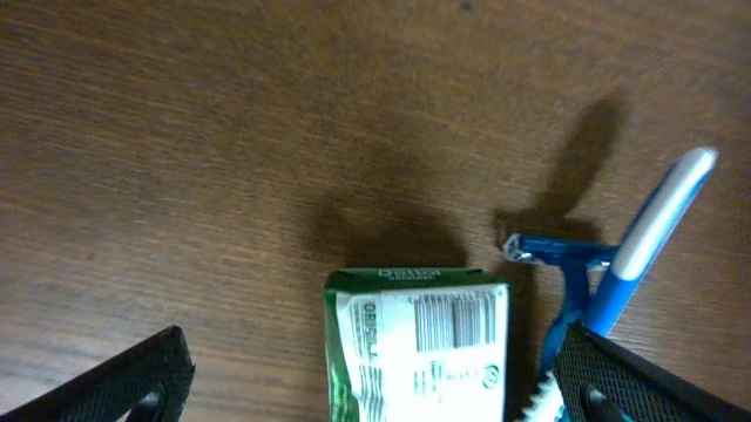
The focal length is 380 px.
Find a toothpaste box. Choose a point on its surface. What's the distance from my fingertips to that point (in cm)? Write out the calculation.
Where the fingertips would meet: pixel (373, 346), depth ≈ 9.5 cm
Toothpaste box: pixel (415, 318), depth ≈ 10.9 cm
Ahead = object depth - fingertip depth = 10.9 - 9.5 = 1.4 cm
Right of the fingertips ≈ 1.2 cm
Down from the fingertips ≈ -0.3 cm
Total distance = sqrt(ahead^2 + right^2 + down^2) = sqrt(1.4^2 + 1.2^2 + (-0.3)^2) = 1.9 cm
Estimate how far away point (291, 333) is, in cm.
13.9
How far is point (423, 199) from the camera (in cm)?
13.9
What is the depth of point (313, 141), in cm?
13.5
